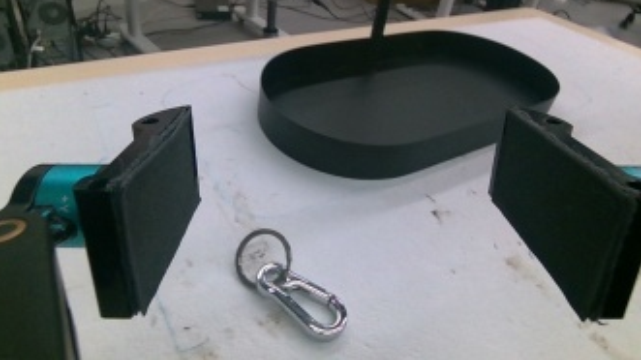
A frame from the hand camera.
Could you tell me the width of the silver carabiner @ (281, 281)?
A: 0.004 m B: 0.019 m C: 0.009 m D: 0.042 m
B: 0.019 m
Guess the length of the silver carabiner @ (281, 281).
A: 0.033 m B: 0.051 m
B: 0.051 m
how far away is the silver carabiner @ (281, 281) from the camera in this shot
A: 1.008 m B: 0.464 m C: 0.213 m D: 2.192 m
C: 0.213 m
